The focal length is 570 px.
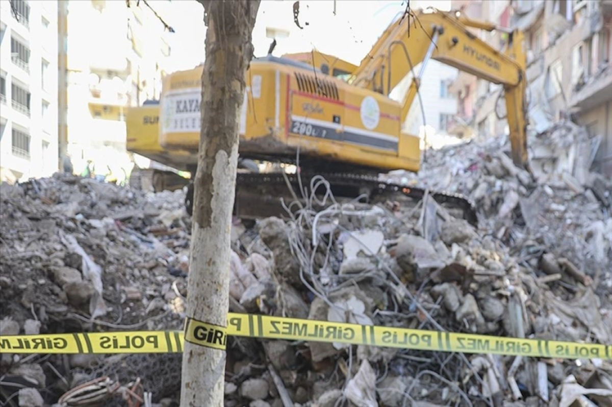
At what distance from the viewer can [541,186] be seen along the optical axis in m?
14.9

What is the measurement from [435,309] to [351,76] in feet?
14.5

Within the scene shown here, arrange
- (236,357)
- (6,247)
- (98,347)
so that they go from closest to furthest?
(98,347) < (236,357) < (6,247)

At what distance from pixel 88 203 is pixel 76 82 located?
2502cm

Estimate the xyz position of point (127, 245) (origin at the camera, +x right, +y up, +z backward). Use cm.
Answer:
(-239, -56, -763)

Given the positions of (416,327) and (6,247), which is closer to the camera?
(416,327)

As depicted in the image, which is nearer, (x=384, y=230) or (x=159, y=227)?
(x=384, y=230)

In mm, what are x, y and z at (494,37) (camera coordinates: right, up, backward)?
(10839, 9563, -32781)

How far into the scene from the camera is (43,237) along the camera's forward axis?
655 cm

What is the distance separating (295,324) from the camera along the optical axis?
14.3ft

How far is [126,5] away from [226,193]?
143 centimetres

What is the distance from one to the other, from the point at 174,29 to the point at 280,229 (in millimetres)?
2292

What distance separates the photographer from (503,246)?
328 inches

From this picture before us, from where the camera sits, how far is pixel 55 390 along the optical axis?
182 inches

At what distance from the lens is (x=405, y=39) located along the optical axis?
27.8 ft

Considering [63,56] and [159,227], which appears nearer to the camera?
[159,227]

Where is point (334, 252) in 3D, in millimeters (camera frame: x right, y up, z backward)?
(277, -475, -5586)

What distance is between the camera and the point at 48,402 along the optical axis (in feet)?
14.8

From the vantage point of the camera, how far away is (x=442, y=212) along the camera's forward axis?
279 inches

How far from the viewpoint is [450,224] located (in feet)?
21.6

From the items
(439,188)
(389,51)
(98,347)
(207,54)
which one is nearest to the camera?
(207,54)

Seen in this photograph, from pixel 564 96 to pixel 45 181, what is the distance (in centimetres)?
2051

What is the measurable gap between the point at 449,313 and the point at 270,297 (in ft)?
5.20
